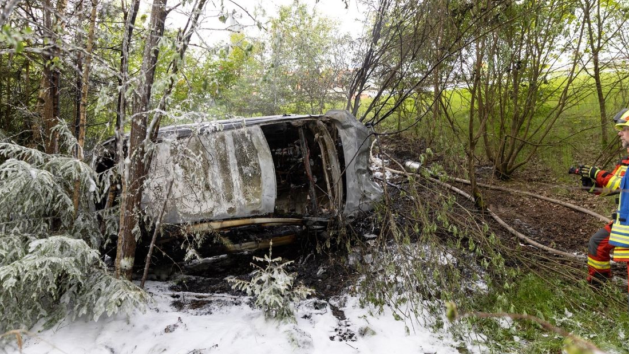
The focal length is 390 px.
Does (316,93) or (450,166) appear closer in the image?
(450,166)

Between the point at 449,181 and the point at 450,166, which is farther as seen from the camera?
the point at 449,181

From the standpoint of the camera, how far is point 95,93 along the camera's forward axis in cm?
504

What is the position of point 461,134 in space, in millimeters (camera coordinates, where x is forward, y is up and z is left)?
(7420, 814, -2846)

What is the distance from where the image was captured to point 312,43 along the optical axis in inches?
485

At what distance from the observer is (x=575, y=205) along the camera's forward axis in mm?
5542

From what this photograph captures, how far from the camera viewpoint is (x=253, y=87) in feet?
55.7

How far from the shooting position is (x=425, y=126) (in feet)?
22.6

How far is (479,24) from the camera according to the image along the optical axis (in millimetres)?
4882

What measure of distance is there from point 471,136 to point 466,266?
1880 millimetres

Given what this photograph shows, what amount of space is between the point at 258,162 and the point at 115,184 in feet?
4.97

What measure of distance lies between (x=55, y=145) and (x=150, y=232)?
1.21 meters

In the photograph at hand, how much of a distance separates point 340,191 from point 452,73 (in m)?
2.71

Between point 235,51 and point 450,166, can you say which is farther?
point 450,166

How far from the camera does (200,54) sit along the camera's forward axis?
130 inches

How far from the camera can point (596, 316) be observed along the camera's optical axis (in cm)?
334

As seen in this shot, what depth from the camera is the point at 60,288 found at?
10.9 ft

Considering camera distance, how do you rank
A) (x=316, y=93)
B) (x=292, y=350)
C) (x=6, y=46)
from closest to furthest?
(x=292, y=350), (x=6, y=46), (x=316, y=93)

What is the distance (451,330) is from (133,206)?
300cm

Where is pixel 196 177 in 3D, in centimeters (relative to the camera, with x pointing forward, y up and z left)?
(400, -1, 121)

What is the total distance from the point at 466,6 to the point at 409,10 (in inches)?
34.6

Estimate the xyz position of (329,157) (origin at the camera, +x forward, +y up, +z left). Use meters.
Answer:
(5.24, 0.27, -0.20)

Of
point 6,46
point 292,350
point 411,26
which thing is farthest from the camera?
point 411,26
